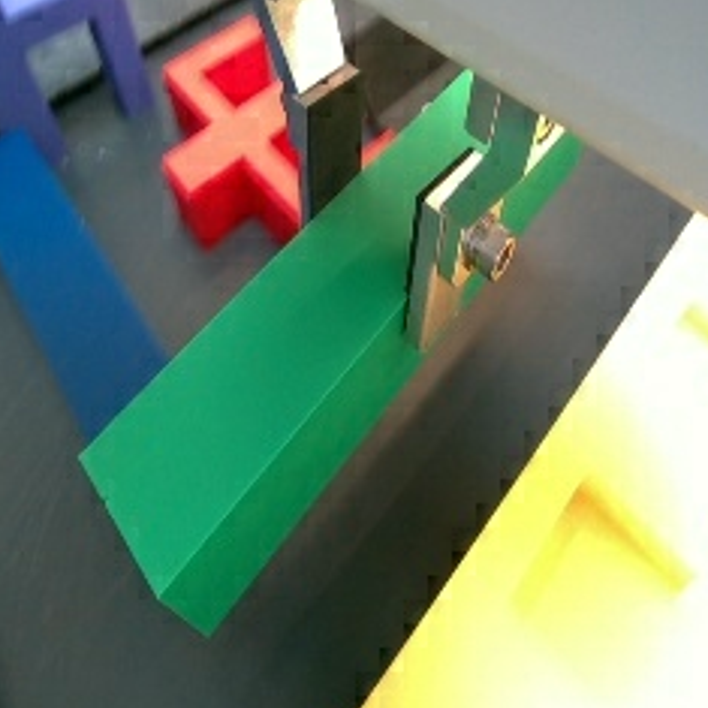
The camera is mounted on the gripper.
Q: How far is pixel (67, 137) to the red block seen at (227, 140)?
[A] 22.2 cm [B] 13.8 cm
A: [B]
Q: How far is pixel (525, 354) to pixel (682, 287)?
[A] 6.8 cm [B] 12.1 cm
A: [A]
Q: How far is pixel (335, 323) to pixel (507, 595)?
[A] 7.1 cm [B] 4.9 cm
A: [A]
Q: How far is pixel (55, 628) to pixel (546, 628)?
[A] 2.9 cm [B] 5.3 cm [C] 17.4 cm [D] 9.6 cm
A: [C]
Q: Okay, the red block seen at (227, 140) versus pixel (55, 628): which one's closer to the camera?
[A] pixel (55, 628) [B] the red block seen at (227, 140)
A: [A]
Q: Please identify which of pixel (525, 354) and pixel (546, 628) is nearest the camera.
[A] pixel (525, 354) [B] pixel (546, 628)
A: [B]
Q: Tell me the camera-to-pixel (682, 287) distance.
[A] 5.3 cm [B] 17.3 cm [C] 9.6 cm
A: [B]
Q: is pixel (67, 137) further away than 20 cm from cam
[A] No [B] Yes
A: [B]
